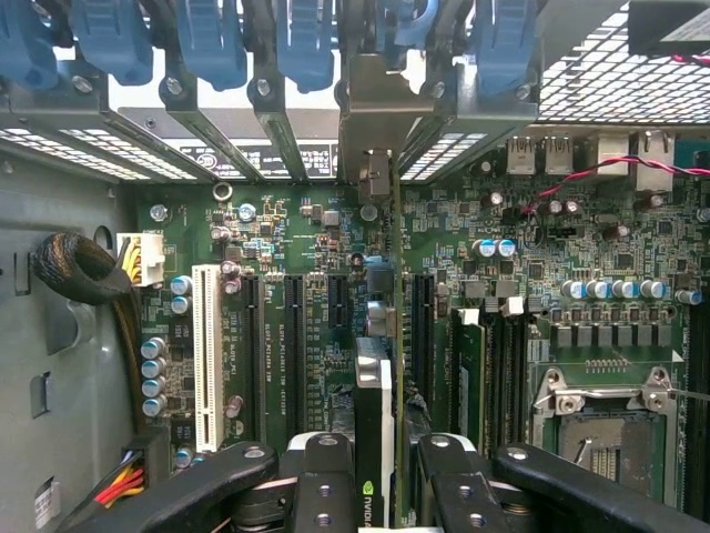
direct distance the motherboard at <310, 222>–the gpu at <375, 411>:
4.2 in.
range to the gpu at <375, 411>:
5.1 in.
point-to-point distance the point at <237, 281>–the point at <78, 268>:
2.7 in.
